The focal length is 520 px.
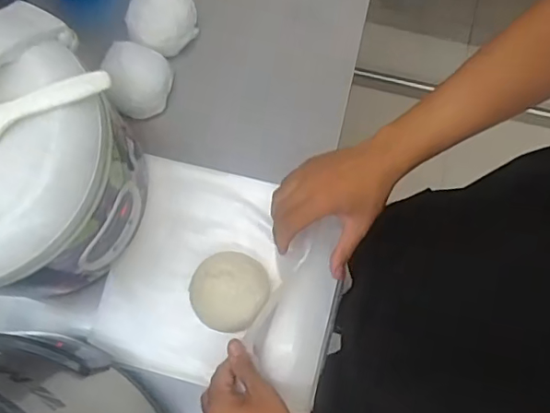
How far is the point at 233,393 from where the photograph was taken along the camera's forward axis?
21.09 inches

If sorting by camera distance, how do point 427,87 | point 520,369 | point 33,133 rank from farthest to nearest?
1. point 427,87
2. point 520,369
3. point 33,133

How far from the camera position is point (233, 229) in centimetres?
64.1

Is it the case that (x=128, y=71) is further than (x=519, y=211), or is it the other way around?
(x=128, y=71)

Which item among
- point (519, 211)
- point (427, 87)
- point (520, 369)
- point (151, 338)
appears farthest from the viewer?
point (427, 87)

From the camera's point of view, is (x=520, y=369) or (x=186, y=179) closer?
(x=520, y=369)

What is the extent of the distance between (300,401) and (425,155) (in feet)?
1.028

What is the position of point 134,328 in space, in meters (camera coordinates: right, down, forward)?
(-0.166, 0.145, 0.616)

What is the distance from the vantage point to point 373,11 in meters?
1.522

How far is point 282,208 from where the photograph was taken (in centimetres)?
58.6

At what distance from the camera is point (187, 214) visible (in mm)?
636

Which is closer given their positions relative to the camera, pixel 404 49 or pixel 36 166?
pixel 36 166

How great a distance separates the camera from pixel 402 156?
54.7 centimetres

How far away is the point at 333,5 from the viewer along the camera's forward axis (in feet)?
2.479

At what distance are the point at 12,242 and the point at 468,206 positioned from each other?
461mm

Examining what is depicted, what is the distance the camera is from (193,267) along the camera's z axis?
25.14 inches

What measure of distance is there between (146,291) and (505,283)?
0.397 meters

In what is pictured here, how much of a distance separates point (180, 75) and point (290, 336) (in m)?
0.380

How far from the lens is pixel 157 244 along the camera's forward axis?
0.634 metres

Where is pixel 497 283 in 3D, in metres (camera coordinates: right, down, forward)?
(0.221, 0.077, 0.531)

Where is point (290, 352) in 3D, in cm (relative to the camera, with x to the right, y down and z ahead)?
(1.8, 16.8, 60.4)

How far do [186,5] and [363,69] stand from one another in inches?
36.20

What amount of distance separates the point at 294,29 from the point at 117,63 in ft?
0.894
